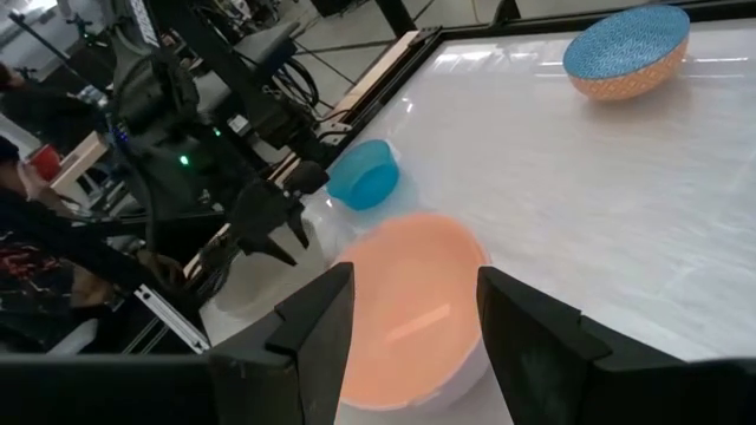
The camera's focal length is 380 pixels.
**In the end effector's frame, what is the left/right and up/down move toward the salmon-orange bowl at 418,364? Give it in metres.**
You'd move 0.024 metres right and 0.183 metres down.

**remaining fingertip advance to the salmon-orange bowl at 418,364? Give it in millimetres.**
169 millimetres or so.

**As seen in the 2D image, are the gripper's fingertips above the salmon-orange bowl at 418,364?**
Yes.

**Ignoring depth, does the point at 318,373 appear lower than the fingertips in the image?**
Yes.

